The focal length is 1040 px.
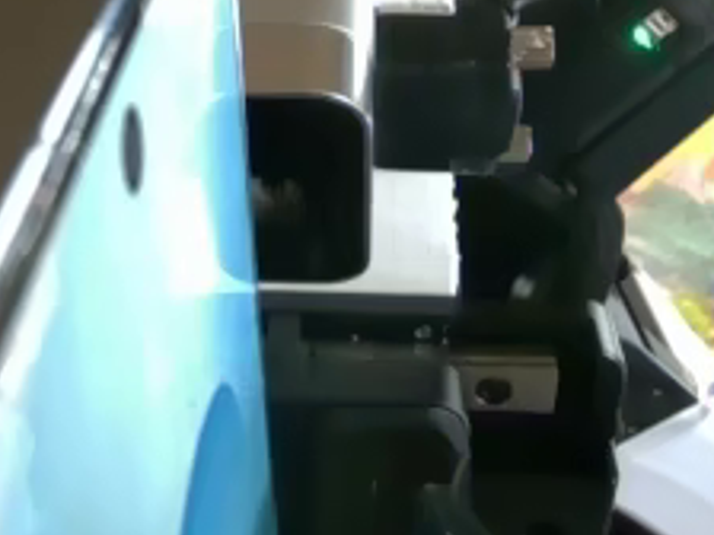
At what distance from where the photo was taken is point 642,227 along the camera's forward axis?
2596 millimetres

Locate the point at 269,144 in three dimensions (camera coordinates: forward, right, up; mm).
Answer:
(115, -10, 14)

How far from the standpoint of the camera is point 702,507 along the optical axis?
345 mm

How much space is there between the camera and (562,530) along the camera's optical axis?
0.594ft

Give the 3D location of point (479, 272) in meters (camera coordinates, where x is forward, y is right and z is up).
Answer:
(0.237, 0.027, -0.001)

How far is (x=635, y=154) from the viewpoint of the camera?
0.749 ft

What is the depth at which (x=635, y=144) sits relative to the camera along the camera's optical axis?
0.226 meters

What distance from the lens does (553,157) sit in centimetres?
22.2

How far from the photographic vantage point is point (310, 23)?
10.7cm

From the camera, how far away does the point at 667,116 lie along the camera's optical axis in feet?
0.727

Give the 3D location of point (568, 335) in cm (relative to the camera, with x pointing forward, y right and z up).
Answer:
(16.4, 3.2, -1.0)

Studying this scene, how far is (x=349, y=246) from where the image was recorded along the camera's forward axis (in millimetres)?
134
